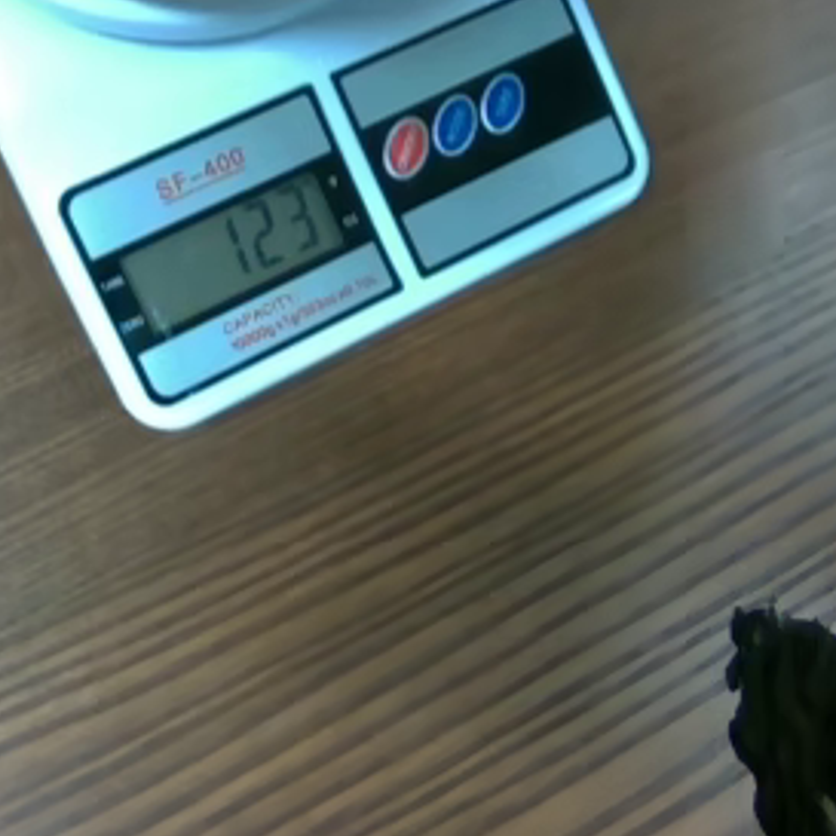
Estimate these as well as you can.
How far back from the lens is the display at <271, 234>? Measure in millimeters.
242 millimeters.
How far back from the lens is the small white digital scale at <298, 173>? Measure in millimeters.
243 millimeters.
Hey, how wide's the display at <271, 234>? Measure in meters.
0.021 meters.
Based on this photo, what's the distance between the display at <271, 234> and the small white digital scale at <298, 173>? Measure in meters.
0.016 meters.
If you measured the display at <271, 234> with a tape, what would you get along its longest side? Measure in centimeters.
5.1 centimeters.
